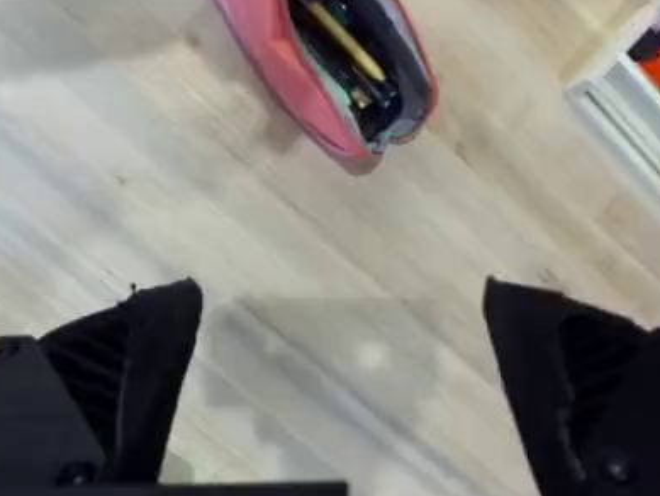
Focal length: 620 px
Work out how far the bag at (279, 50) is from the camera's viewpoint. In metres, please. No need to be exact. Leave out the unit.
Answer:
0.48
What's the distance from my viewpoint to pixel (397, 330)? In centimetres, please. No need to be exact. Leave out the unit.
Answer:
55
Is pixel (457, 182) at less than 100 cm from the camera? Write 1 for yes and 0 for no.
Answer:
1
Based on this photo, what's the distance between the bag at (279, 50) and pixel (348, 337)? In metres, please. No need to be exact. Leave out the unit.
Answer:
0.25
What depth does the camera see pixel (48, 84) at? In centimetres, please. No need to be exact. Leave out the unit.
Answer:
50
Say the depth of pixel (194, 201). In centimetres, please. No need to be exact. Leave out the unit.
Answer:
52
